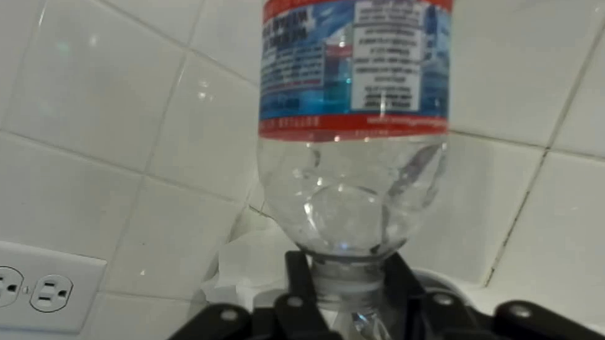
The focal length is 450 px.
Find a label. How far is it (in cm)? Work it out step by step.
Position in the image: (355, 60)
Edge pixels: (261, 69), (448, 69)
Span in the image = 448 − 261 = 187 px
Real span ≈ 5.7 cm
Depth = focal length × real span / span in the image = 450 × 5.7 / 187 = 13.7 cm
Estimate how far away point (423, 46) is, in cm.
12.9
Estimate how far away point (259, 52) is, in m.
0.411
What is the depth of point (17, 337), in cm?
35.5
